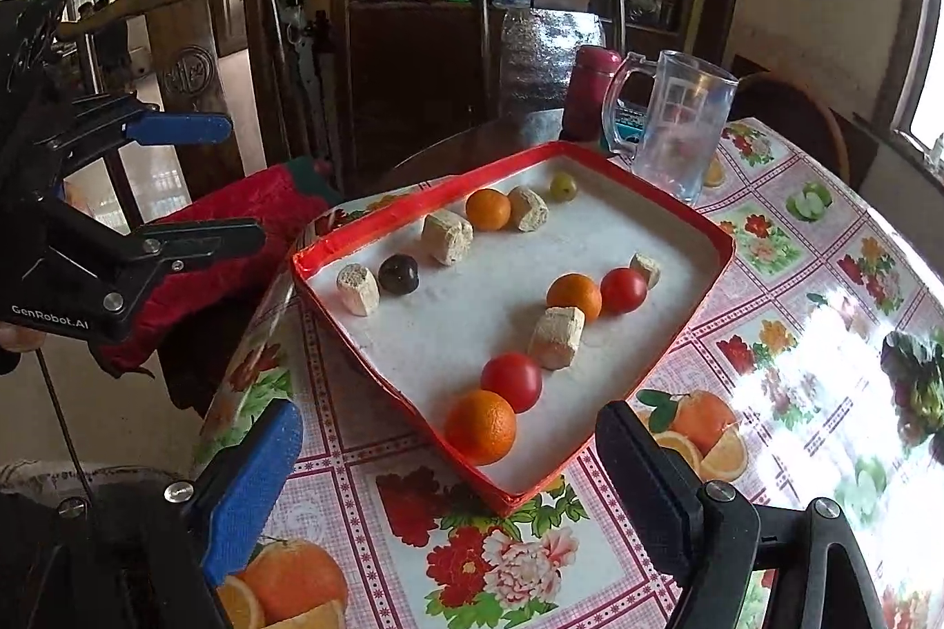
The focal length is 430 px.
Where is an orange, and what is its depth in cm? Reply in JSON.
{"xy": [479, 428], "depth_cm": 18.2}
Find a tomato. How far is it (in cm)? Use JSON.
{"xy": [510, 375], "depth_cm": 20.9}
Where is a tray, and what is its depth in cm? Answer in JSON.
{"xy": [426, 344], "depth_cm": 25.3}
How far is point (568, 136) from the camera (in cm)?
56.4
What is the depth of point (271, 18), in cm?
62.3
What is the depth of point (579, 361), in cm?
24.7
